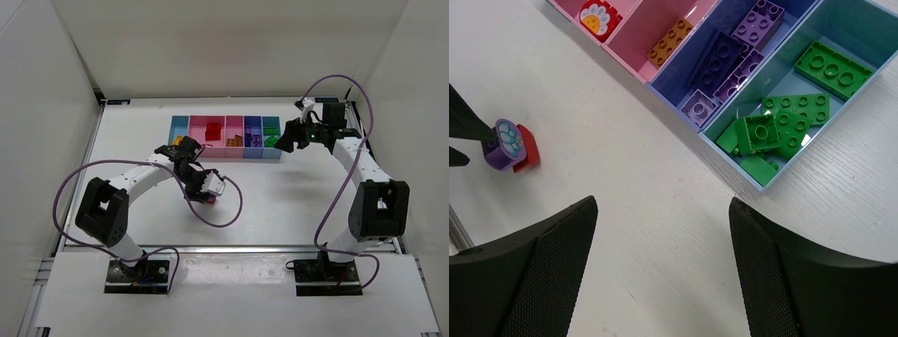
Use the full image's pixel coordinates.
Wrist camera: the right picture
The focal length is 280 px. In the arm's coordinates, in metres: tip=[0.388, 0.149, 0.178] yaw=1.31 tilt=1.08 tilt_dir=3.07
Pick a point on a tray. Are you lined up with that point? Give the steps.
Tray: pixel (732, 161)
Where the gripper would land, going straight down: (717, 210)
Offset right in the image ≈ 0.028 m
Offset up in the image ≈ 0.039 m
Image right, in the arm's axes = (cos(yaw), sin(yaw)) = (cos(1.31), sin(1.31)) = (0.258, 0.966)
Image up, in the arm's axes = (-sin(yaw), cos(yaw)) = (-0.966, 0.258)
Move = offset right * image right + offset up * image up = 0.028 * (0.258, 0.966) + 0.039 * (-0.966, 0.258) = (-0.030, 0.037) m
New position = tip + move = (0.388, 0.149) + (-0.030, 0.037) = (0.358, 0.186) m
Length of the move = sqrt((-0.030)^2 + 0.037^2) = 0.048 m
Lined up (within 0.02 m)? 0.048 >= 0.02, so no
